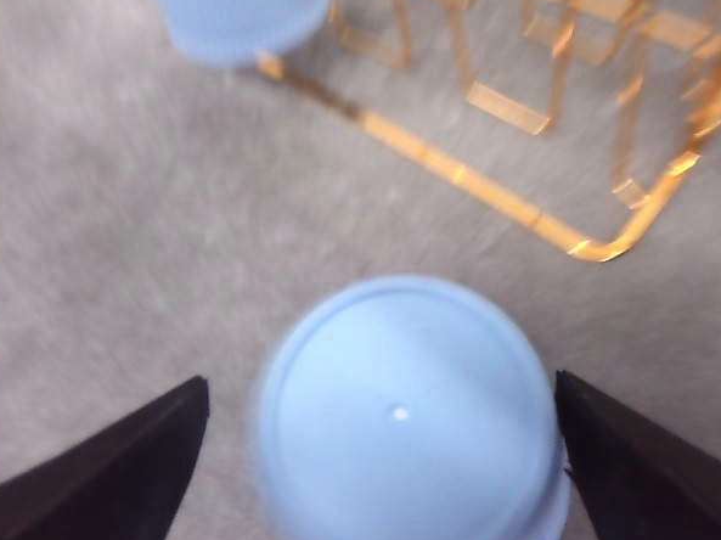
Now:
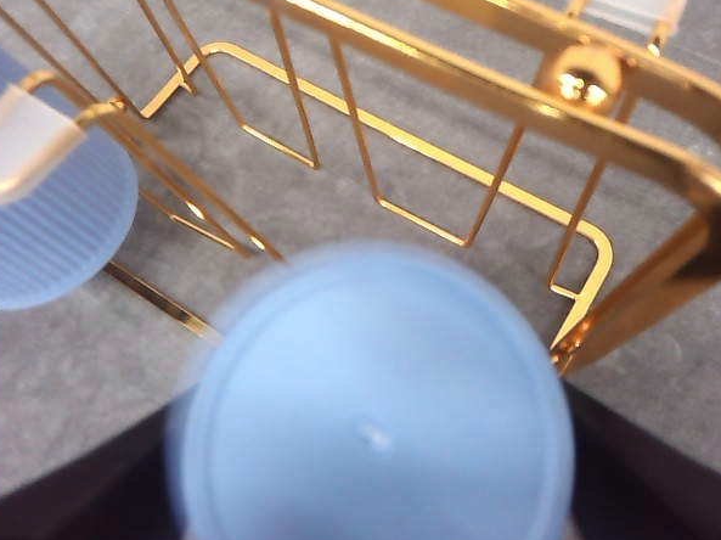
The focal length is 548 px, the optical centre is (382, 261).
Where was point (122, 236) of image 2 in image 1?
[317, 16]
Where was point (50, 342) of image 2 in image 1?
[235, 129]
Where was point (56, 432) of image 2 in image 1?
[236, 191]
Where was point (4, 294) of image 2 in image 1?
[229, 36]
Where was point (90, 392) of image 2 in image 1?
[266, 164]
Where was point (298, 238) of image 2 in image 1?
[450, 59]
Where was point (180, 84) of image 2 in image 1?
out of view
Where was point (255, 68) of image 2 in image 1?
out of view
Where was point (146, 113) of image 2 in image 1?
out of view
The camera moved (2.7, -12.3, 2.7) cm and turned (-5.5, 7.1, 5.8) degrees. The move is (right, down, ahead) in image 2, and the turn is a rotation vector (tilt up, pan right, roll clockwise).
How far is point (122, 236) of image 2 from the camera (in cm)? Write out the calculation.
In image 1: (317, 16)
Lens distortion: small
With the camera's turn undone = (317, 16) rotated by (5.5, -7.1, -5.8) degrees = (212, -46)
Parallax in y = -46 - 236 = -282 px
Pixels from centre = -46 - 261 = -307 px
Depth = (focal length * move down - pixels from centre * move ahead) / parallax = (548 * (-12.3) - (-307) * 2.7) / (-282) = (-6740.4 - (-828.9)) / (-282) = -5911.5 / (-282) = 21.0 cm
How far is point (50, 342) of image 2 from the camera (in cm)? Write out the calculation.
In image 1: (235, 129)
Lens distortion: small
With the camera's turn undone = (235, 129) rotated by (5.5, -7.1, -5.8) degrees = (137, 85)
Parallax in y = 85 - 342 = -257 px
Pixels from centre = 85 - 261 = -176 px
Depth = (focal length * move down - pixels from centre * move ahead) / parallax = (548 * (-12.3) - (-176) * 2.7) / (-257) = (-6740.4 - (-475.2)) / (-257) = -6265.2 / (-257) = 24.4 cm
